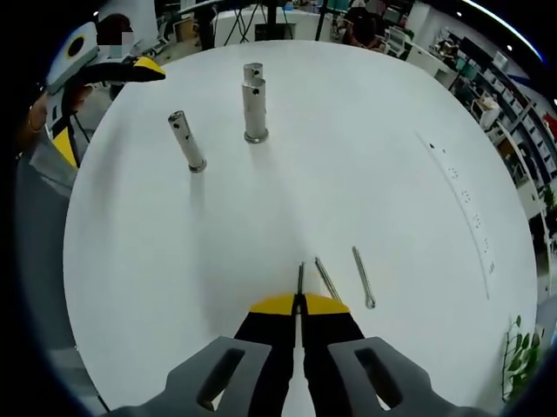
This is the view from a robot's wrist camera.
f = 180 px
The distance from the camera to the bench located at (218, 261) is 0.128 m.
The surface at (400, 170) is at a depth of 0.182 m.
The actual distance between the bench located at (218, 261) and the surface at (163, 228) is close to 0.061 m.
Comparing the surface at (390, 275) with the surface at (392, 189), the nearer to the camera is the surface at (390, 275).
